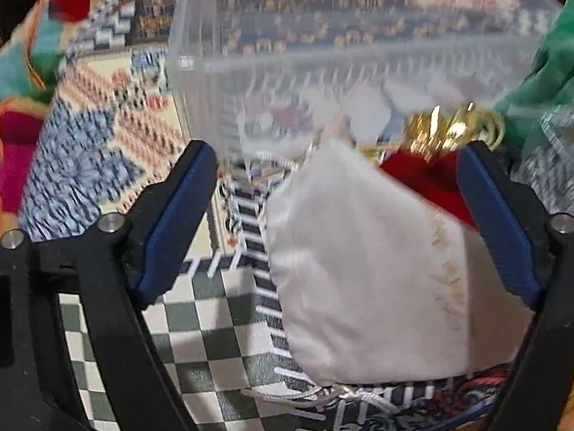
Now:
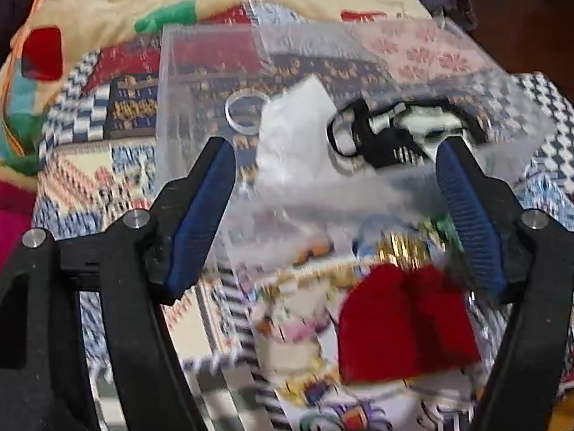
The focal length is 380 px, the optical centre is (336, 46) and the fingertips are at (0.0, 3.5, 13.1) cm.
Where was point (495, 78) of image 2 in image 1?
[525, 13]
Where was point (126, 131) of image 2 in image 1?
[148, 39]
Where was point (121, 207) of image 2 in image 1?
[135, 105]
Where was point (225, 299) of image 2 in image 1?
[235, 194]
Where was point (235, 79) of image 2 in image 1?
out of view
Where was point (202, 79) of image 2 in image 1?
out of view
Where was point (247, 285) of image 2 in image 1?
[259, 180]
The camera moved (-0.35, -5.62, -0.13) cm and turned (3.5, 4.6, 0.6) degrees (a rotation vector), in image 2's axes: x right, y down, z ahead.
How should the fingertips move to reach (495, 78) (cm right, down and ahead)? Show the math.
In image 1: (525, 13)
Lens distortion: too large to triangulate
Depth ≈ 29.0 cm
Right of the camera ≈ 12.9 cm
Down from the camera ≈ 2.6 cm
Offset = (right, down, depth) − fingertips = (12.9, 2.6, 29.0) − (0.0, 3.5, 13.1) = (12.9, -0.9, 15.9) cm
Would the fingertips close on that exact spot? no
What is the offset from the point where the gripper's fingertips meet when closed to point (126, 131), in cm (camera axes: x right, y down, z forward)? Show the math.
In image 1: (148, 39)
Lens distortion: too large to triangulate
Depth ≈ 26.8 cm
Right of the camera ≈ -17.1 cm
Down from the camera ≈ 6.9 cm
Offset = (right, down, depth) − fingertips = (-17.1, 6.9, 26.8) − (0.0, 3.5, 13.1) = (-17.1, 3.4, 13.7) cm
Would the fingertips close on that exact spot? no
